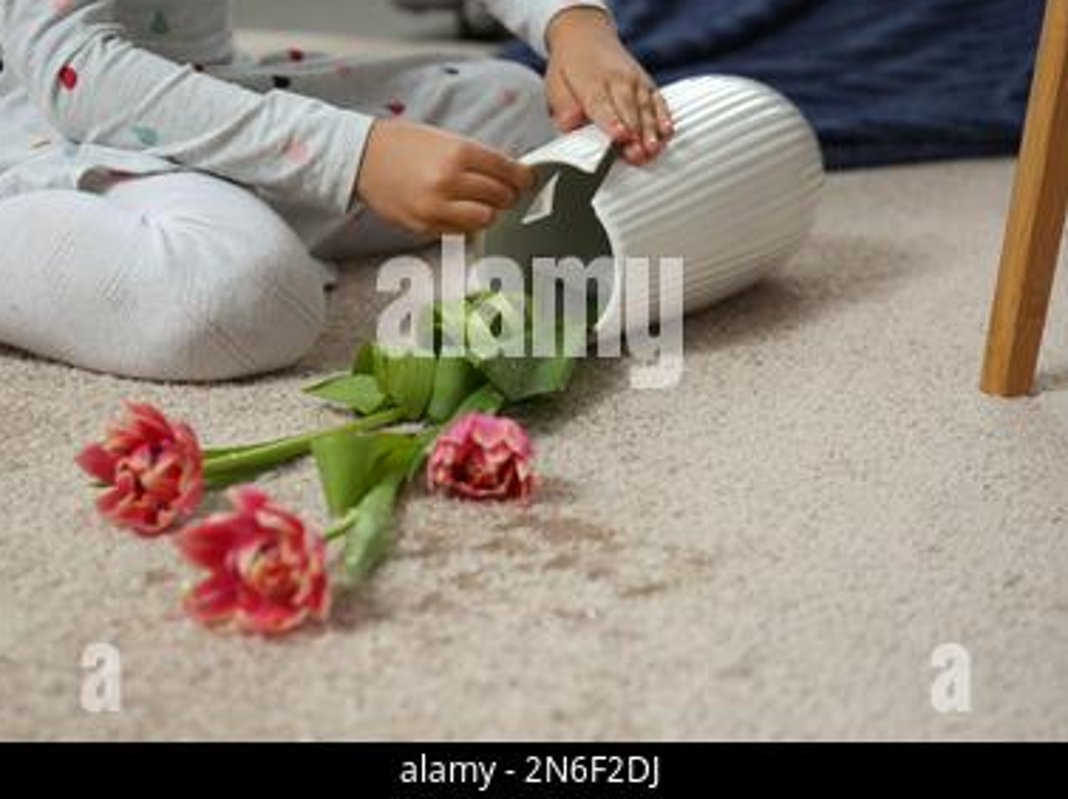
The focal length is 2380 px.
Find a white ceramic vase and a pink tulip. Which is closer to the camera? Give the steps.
White ceramic vase: at (675, 196), depth ≈ 126.4 cm
Pink tulip: at (256, 568), depth ≈ 97.9 cm
Compare the depths: 97.9 < 126.4
Closer: pink tulip
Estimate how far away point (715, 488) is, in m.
1.120
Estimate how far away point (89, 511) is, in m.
1.088
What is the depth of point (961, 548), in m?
1.067
